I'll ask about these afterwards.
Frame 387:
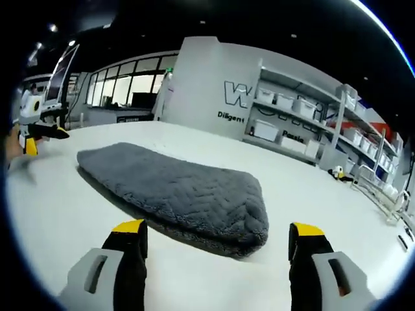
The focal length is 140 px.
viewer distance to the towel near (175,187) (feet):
0.6
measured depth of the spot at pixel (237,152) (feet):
2.0
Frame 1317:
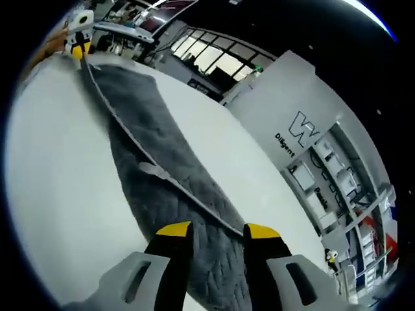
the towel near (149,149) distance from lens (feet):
0.6
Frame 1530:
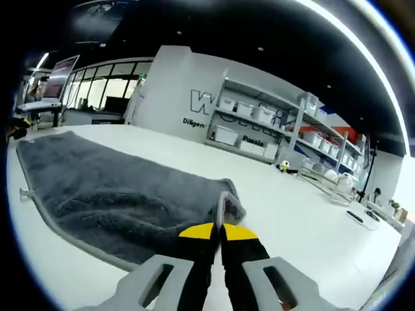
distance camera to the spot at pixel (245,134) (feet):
9.1
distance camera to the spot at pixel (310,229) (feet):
0.8
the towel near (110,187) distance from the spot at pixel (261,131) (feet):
9.5
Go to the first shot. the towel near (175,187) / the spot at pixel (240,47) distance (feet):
9.9
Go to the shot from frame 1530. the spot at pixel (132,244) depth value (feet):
0.4
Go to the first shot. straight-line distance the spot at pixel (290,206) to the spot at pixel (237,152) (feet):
1.3
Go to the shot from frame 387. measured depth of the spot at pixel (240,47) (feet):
6.6
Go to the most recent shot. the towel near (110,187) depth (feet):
0.6
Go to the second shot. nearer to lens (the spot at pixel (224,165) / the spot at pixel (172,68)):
spot at pixel (224,165)
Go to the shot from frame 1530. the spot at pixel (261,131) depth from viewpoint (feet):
9.0
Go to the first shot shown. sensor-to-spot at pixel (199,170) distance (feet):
0.8
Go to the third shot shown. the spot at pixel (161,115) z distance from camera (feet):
8.6
